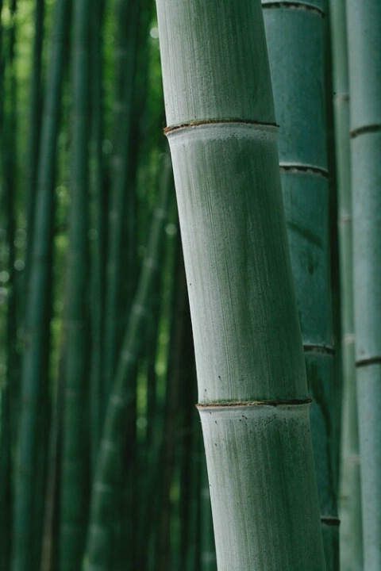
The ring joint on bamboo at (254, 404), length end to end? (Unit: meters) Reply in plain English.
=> Somewhere around 0.14 metres.
